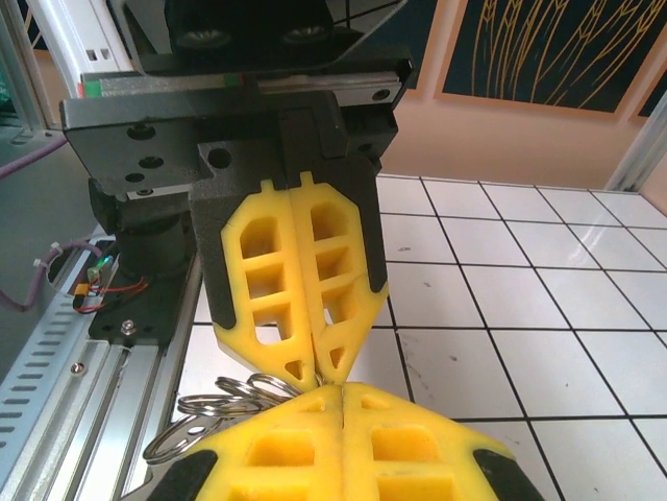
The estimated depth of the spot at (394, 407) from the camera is 3 in.
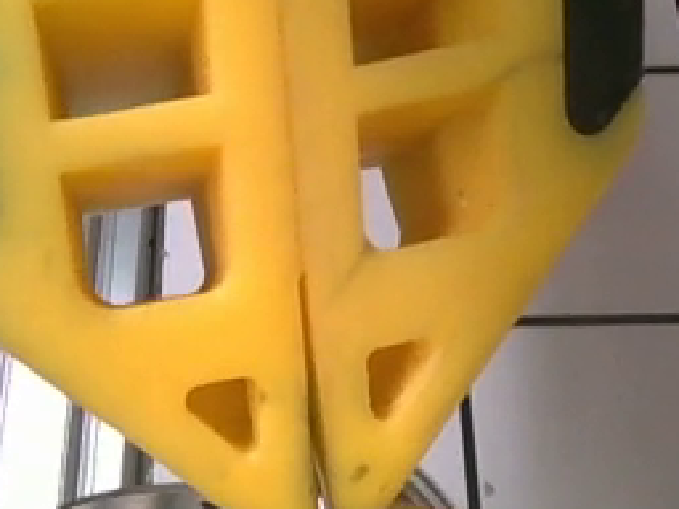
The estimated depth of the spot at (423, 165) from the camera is 3 in.
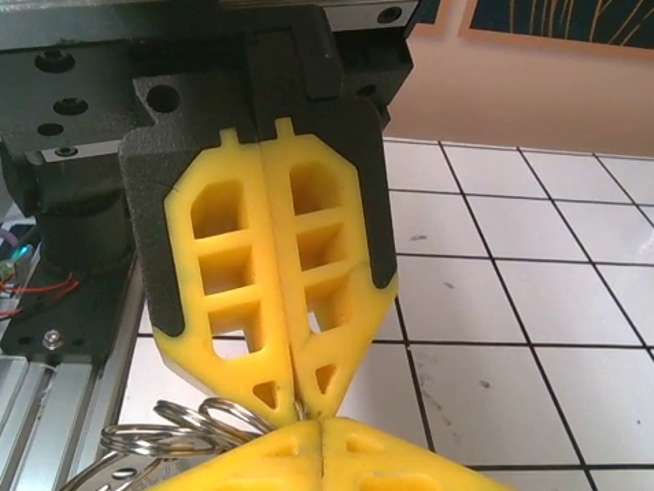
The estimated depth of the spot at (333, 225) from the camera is 4 in.
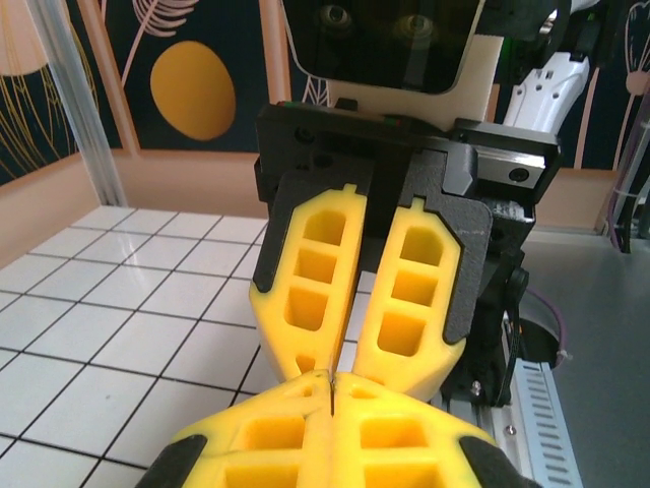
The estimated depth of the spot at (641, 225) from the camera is 26 in.
